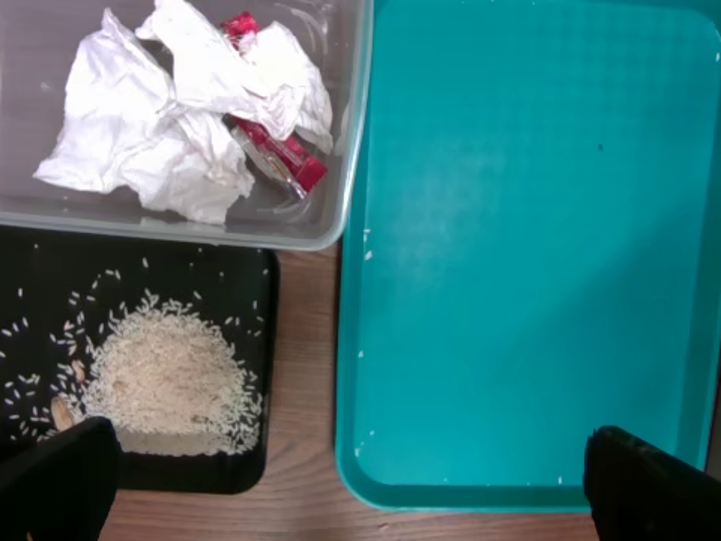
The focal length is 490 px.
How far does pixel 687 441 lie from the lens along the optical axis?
405 mm

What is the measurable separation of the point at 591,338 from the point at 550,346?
0.034m

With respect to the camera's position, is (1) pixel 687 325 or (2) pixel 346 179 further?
(1) pixel 687 325

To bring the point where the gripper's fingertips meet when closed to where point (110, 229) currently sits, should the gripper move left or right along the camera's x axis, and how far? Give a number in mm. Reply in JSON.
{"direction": "left", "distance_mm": 145}

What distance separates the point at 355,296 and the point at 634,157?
0.244 m

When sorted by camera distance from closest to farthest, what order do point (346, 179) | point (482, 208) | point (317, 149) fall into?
point (346, 179) → point (317, 149) → point (482, 208)

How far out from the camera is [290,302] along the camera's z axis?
1.231 feet

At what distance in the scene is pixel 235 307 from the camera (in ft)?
1.211

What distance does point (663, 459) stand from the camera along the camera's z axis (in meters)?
0.077

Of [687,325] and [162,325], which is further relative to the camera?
[687,325]

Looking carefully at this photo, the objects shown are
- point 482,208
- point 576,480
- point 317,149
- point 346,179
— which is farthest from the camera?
point 576,480

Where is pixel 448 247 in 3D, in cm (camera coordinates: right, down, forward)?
(6.8, -1.8, 37.9)

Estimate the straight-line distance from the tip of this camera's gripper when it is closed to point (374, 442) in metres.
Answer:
0.314

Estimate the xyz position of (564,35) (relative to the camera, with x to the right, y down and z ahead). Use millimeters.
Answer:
(153, -177, 367)

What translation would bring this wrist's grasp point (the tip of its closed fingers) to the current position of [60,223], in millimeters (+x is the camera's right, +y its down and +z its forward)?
(-174, -62, 188)

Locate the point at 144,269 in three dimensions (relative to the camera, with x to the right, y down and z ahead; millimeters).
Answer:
(-161, -1, 362)

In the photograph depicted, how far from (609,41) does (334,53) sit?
0.689ft

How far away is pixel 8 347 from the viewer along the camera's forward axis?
36.0 centimetres

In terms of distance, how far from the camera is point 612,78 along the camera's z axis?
14.70 inches

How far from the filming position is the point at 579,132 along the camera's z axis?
1.234ft

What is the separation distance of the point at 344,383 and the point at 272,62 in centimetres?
23.8

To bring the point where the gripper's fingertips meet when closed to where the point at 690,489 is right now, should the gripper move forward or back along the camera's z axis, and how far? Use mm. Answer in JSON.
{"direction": "back", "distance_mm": 26}

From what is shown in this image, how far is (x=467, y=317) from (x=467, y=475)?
132 mm

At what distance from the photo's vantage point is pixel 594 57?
1.216 ft

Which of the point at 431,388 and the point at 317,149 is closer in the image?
the point at 317,149

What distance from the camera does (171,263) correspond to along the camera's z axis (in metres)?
0.363

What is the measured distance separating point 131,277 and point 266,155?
14.0cm
